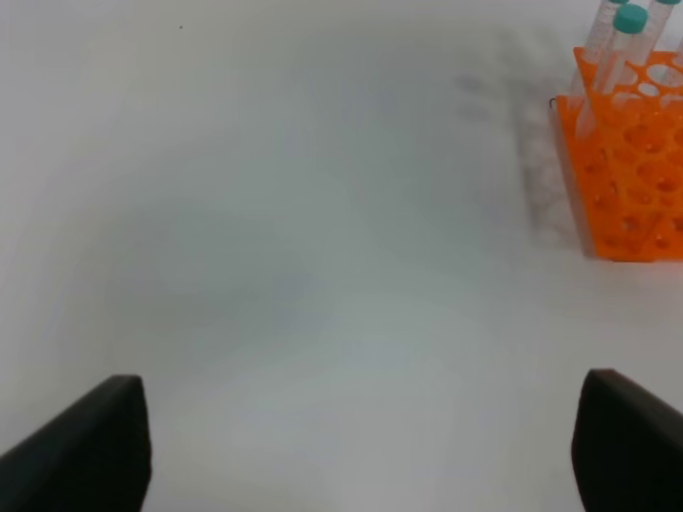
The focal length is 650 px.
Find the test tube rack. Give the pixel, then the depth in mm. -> x=630, y=191, 458 millimeters
